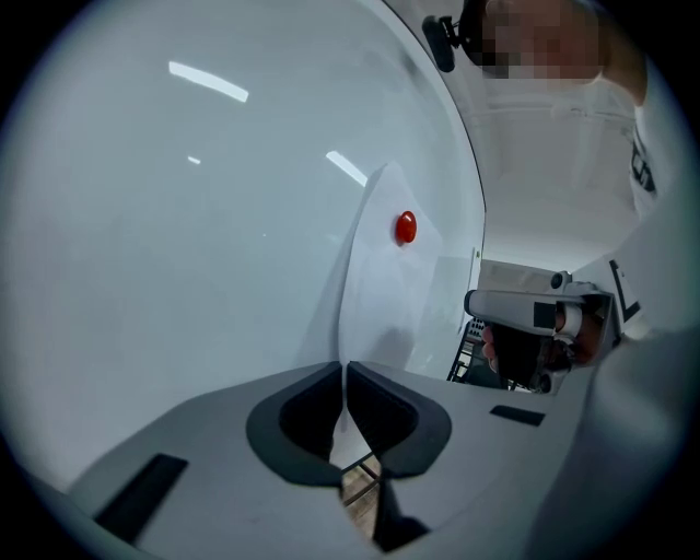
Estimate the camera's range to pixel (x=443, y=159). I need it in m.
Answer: About 0.207 m
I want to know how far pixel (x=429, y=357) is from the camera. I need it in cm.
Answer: About 27.8 cm
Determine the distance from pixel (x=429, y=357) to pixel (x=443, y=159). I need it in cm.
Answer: About 34.7 cm
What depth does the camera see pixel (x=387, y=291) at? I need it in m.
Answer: About 0.136 m
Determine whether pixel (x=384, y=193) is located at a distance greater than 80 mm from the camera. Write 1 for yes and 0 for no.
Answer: 1
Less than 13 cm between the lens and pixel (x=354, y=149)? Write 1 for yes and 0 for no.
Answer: 1
